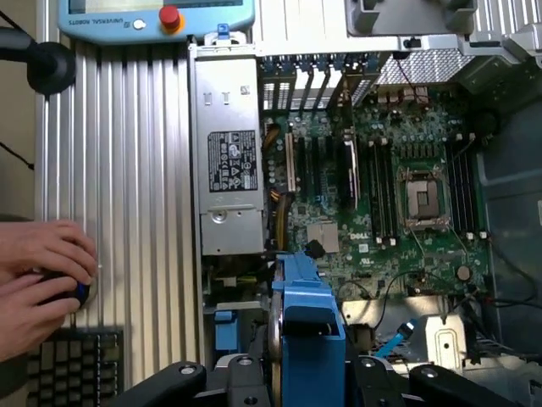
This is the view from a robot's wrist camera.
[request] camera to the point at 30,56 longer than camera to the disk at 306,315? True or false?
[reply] True
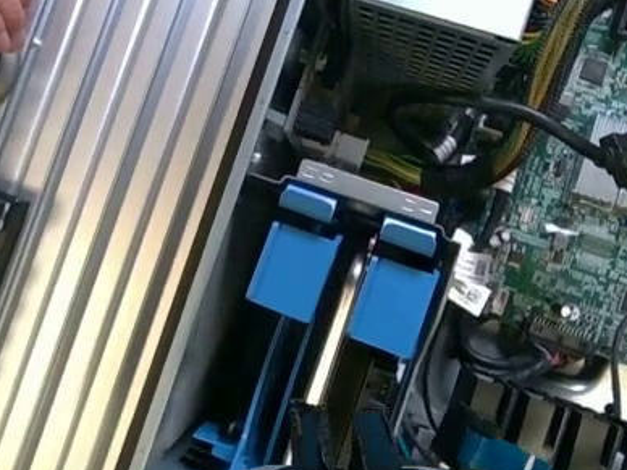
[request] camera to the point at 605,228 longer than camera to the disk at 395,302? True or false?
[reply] True
